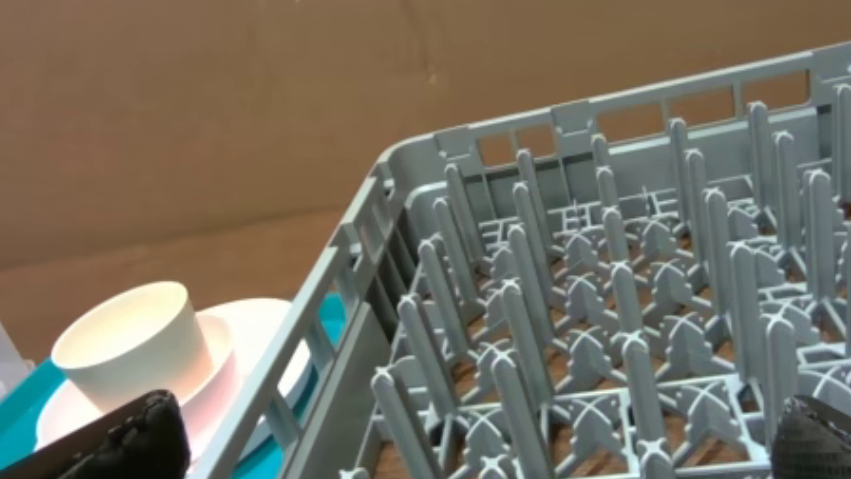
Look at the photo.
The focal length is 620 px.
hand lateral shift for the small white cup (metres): 0.187 left
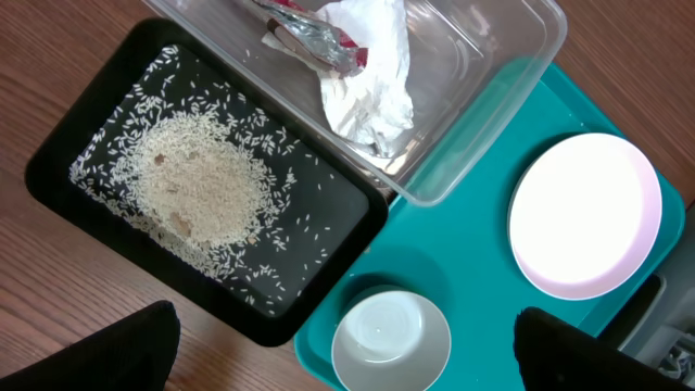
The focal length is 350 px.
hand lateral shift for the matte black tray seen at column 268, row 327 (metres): 0.084 left
